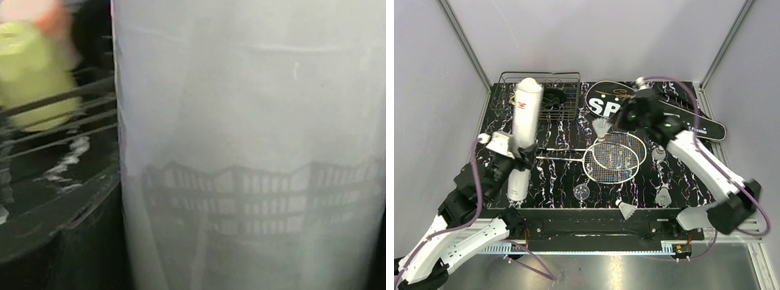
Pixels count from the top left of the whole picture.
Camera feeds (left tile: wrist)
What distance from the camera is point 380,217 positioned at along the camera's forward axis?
11.1cm

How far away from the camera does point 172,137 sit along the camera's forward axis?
95mm

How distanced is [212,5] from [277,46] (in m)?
0.013

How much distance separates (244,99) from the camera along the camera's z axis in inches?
3.42

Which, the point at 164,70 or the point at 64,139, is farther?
the point at 64,139

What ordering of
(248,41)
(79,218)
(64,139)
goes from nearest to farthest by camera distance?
(248,41) < (79,218) < (64,139)

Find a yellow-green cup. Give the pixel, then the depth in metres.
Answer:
[21, 74], 0.538 metres

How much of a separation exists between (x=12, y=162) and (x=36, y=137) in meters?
0.039

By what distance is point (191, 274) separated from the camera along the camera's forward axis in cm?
10.5

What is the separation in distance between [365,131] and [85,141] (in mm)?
542

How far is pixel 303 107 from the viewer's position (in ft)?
0.287

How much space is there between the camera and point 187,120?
0.300 feet

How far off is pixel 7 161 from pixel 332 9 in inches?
22.99

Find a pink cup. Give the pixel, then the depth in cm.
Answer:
(34, 10), 59.1 cm

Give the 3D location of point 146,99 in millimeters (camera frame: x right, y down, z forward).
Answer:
(-9, -9, 96)

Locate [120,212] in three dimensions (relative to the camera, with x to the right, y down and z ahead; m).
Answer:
(-0.017, 0.016, 0.124)

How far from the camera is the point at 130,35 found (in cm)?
9.3

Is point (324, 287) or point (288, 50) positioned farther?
point (324, 287)

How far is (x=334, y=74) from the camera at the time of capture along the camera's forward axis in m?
0.086
